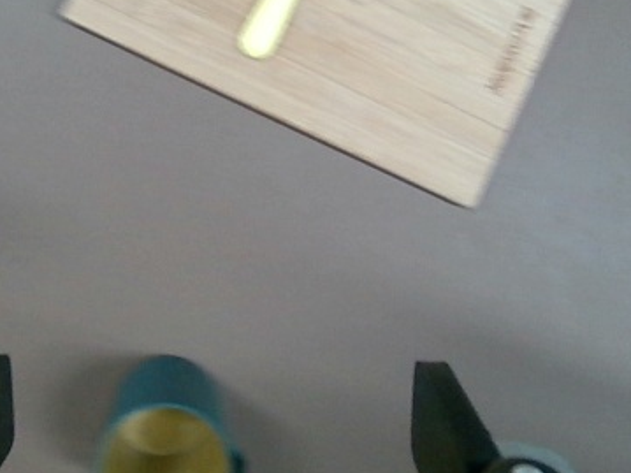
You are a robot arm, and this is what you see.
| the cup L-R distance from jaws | left 52 mm |
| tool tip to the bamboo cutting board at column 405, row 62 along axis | 344 mm |
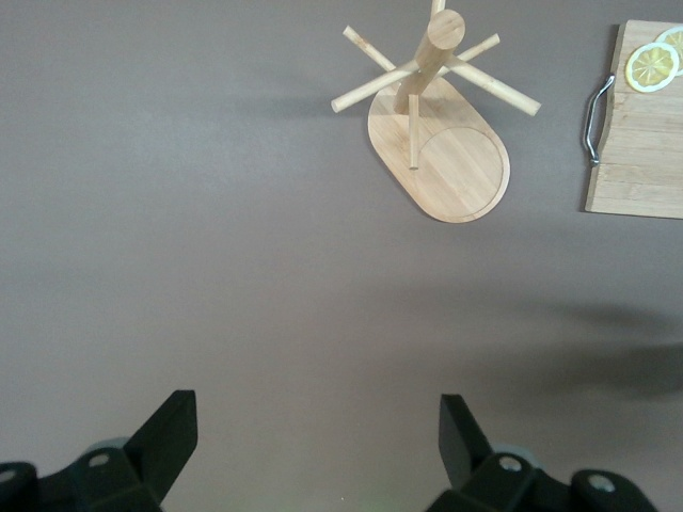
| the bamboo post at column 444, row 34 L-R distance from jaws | right 76 mm |
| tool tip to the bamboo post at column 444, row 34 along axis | 127 mm |
